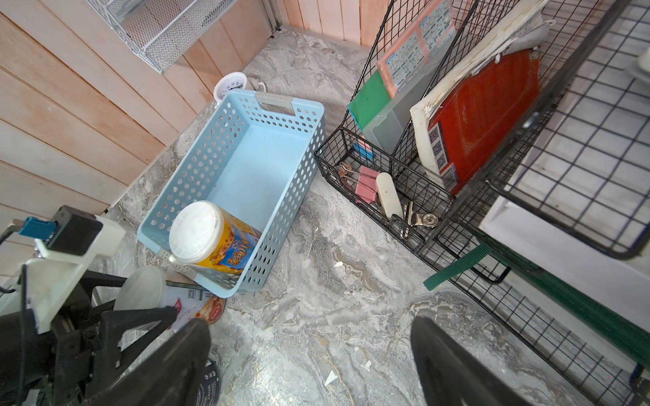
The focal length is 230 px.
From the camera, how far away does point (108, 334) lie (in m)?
0.200

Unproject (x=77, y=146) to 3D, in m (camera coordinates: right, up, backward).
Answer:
(-0.500, 0.106, -0.483)

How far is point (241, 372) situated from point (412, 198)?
34.1 centimetres

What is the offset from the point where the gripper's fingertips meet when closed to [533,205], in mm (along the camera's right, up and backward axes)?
(129, 48, -37)

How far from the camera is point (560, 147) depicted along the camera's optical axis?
13.8cm

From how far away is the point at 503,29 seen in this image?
25.9cm

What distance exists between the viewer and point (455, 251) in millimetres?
304

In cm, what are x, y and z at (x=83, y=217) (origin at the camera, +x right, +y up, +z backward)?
(-20.1, -1.4, -20.0)

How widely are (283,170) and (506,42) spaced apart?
34.8 cm

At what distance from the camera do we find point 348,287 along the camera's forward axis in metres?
0.324

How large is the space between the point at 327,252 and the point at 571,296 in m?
0.251

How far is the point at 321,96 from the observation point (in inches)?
19.37

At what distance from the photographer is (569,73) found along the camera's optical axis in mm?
140

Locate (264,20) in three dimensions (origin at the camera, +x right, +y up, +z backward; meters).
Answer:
(-0.131, 0.464, -0.627)

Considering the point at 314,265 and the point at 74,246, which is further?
the point at 314,265

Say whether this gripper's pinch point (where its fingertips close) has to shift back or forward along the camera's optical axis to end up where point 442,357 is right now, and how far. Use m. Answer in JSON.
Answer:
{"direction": "back", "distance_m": 0.021}

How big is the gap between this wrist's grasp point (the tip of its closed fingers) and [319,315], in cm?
24.7

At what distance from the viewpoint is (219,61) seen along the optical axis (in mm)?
600

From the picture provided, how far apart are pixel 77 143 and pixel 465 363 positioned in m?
0.701

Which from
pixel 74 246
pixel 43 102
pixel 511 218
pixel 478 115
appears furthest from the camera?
pixel 43 102

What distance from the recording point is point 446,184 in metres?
0.304

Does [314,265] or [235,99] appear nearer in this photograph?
[314,265]

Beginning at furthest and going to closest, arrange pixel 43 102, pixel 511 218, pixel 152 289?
pixel 43 102 → pixel 152 289 → pixel 511 218

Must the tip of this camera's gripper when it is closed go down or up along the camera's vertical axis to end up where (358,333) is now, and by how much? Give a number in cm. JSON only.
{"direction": "down", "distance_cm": 11.4}

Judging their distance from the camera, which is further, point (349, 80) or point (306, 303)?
point (349, 80)

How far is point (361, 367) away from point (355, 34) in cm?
60.1

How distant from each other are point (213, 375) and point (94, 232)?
23.3cm
